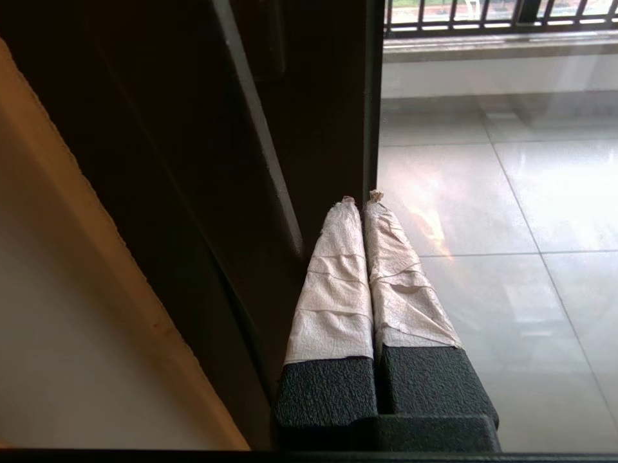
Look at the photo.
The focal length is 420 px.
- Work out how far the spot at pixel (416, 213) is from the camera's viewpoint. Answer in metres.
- Approximately 1.52 metres
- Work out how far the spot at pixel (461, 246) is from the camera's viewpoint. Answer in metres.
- Approximately 1.39 metres
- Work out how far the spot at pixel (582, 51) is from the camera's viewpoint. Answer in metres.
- Approximately 1.72 metres
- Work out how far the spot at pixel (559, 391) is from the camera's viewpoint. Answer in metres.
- Approximately 1.05 metres
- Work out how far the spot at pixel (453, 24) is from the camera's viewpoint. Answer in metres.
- Approximately 1.77 metres
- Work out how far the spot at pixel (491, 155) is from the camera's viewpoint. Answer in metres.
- Approximately 1.70 metres
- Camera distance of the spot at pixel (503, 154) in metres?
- Approximately 1.70 metres
